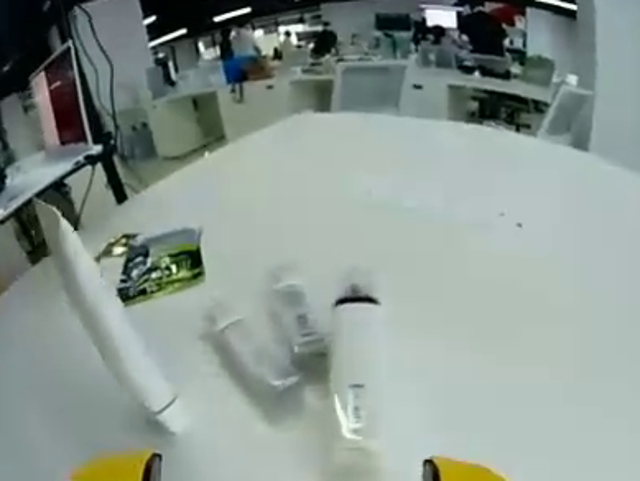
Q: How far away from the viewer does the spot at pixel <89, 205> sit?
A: About 168.8 cm.
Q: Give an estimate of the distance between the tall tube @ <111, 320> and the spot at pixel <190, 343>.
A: Straight line: 14.7 cm.
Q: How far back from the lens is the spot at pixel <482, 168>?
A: Estimated at 60.5 cm.
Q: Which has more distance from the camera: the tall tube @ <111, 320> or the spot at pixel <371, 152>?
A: That's the spot at pixel <371, 152>.
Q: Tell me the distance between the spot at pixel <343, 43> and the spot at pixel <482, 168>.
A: Best guess: 596.5 cm.
